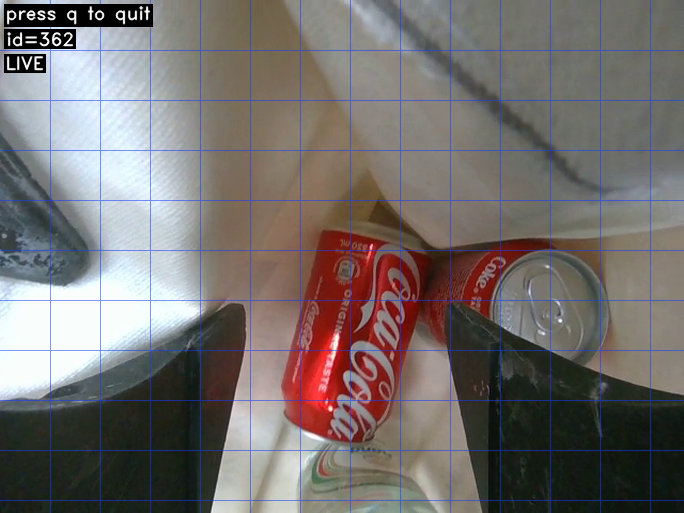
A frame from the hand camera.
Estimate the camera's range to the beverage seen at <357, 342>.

21.4 centimeters

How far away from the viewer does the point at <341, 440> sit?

21.3 centimeters

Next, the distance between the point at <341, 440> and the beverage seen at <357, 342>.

5.1 centimeters

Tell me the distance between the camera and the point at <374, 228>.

21.5 centimeters

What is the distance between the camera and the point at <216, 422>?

11.5 centimeters

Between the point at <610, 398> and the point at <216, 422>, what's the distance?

9.5 centimeters

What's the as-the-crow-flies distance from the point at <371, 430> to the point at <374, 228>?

10.5 centimeters

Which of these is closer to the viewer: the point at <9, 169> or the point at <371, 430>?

the point at <9, 169>

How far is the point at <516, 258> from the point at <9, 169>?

17.1 centimeters

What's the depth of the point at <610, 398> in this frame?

6.2 centimeters

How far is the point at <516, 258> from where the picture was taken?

18.0 centimeters

